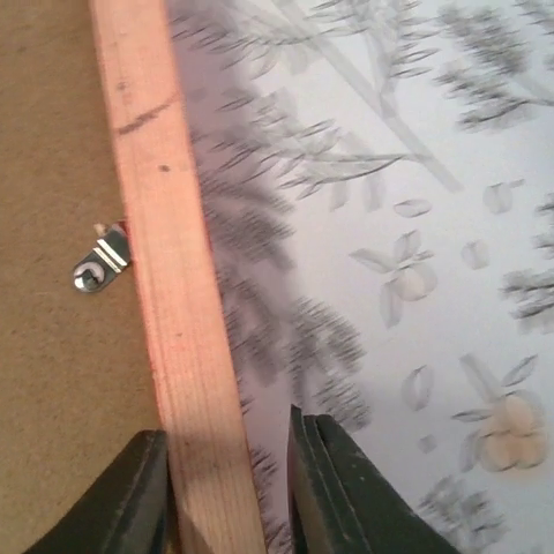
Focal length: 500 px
Question: How far in front of the end effector tip, along its axis, is the small metal clip in meters?
Answer: ~0.028 m

Question: Give me the fingertip distance to the pale wooden rail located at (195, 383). Answer in meters.
Answer: ~0.017 m

Question: Horizontal and vertical move so the jaws point at the small metal clip in meters?
Answer: left 0.027 m / up 0.028 m

